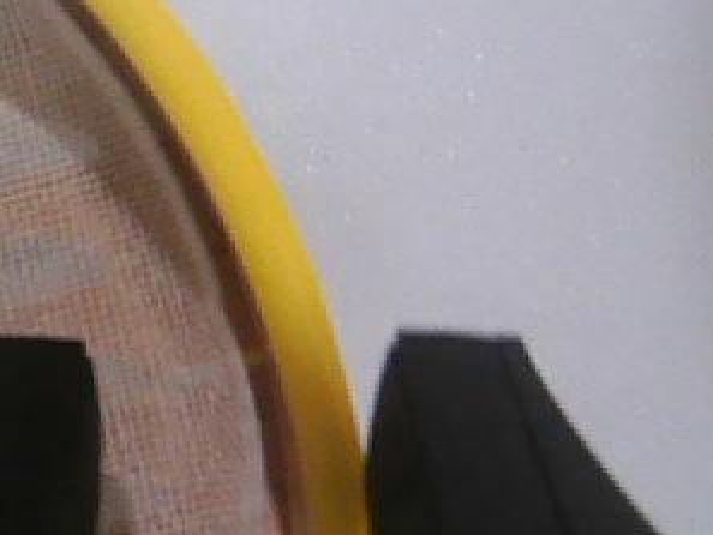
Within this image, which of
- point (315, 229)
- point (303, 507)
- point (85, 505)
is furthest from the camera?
point (315, 229)

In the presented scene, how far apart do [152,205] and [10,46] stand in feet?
0.101

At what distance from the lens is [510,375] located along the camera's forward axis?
0.372 feet

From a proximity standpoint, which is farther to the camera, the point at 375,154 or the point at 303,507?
the point at 375,154

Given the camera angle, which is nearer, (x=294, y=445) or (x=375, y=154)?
(x=294, y=445)

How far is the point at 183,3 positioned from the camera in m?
0.185

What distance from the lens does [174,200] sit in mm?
165

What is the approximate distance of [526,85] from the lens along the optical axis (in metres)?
0.193

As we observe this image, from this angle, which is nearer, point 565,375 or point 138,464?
point 138,464

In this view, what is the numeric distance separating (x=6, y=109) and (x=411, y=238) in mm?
67

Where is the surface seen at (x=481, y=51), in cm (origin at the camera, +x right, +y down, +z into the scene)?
(2.0, -3.5, 19.2)

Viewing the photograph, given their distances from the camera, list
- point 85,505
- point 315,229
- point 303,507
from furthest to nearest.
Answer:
point 315,229, point 303,507, point 85,505

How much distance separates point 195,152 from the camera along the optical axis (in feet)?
0.526

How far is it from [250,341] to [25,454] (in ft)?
0.232

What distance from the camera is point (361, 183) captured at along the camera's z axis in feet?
0.619

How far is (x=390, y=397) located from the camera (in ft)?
0.378

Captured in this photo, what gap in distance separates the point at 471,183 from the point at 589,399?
1.51 inches

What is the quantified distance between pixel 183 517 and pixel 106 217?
0.141ft

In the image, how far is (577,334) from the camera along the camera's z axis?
19.4 cm

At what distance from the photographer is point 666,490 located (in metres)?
0.195

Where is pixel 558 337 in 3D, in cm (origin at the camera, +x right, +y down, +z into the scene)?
(3.2, 1.1, 19.3)

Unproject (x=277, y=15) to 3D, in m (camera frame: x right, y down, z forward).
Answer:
(-0.013, -0.041, 0.187)
